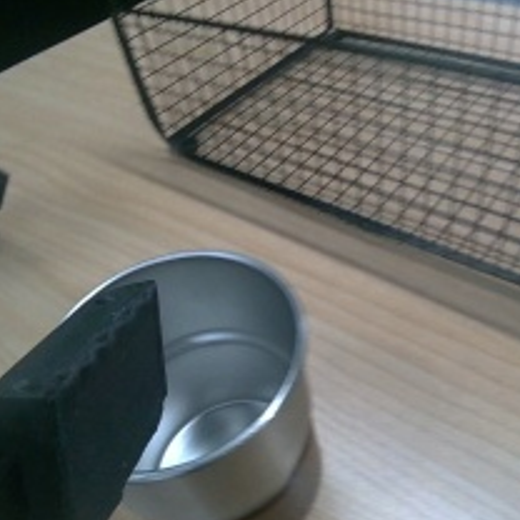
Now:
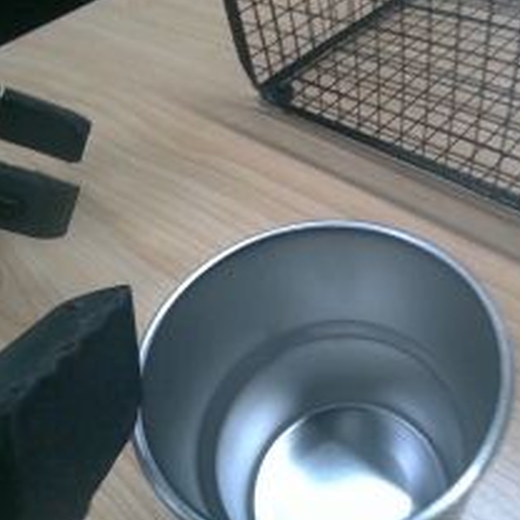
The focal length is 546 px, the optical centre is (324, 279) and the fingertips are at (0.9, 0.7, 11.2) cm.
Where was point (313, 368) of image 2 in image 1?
[200, 373]
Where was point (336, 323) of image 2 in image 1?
[211, 332]
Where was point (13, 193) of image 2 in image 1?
out of view
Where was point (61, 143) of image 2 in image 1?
out of view
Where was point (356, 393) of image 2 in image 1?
[239, 392]
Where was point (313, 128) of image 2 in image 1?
[215, 174]
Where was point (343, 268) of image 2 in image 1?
[207, 287]
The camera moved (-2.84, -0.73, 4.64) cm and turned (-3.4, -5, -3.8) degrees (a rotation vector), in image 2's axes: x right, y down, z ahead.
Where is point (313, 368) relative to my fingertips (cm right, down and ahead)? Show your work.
In image 1: (200, 373)
Lens distortion: small
With the camera's turn undone = (200, 373) rotated by (3.4, 5, 3.8) degrees = (245, 332)
Shift in x = 245 - 313 = -68 px
Pixels from centre = 245 - 324 = -79 px
Depth = (focal length * move right - pixels from centre * move ahead) / shift = (546 * (-2.84) - (-79) * 4.64) / (-68) = (-1550.64 - (-366.56)) / (-68) = -1184.08 / (-68) = 17.4 cm
Right of the camera = (x - centre x) * depth / focal length = (313 - 324) * 17.4 / 546 = -0.4 cm
Down from the camera = (y - centre y) * depth / focal length = (368 - 279) * 17.4 / 546 = 2.8 cm
Offset = (right, down, depth) - fingertips = (-0.4, 2.8, 17.4) - (0.9, 0.7, 11.2) = (-1.3, 2.1, 6.2) cm
Between the fingers? no
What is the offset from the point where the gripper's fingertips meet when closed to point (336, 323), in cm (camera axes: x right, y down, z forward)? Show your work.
In image 1: (211, 332)
Lens distortion: small
With the camera's turn undone = (211, 332) rotated by (3.4, 5, 3.8) degrees = (258, 293)
Shift in x = 258 - 336 = -78 px
Pixels from centre = 258 - 324 = -66 px
Depth = (focal length * move right - pixels from centre * move ahead) / shift = (546 * (-2.84) - (-66) * 4.64) / (-78) = (-1550.64 - (-306.24)) / (-78) = -1244.4 / (-78) = 16.0 cm
Right of the camera = (x - centre x) * depth / focal length = (336 - 324) * 16.0 / 546 = 0.4 cm
Down from the camera = (y - centre y) * depth / focal length = (323 - 279) * 16.0 / 546 = 1.3 cm
Offset = (right, down, depth) - fingertips = (0.4, 1.3, 16.0) - (0.9, 0.7, 11.2) = (-0.5, 0.6, 4.8) cm
Between the fingers? no
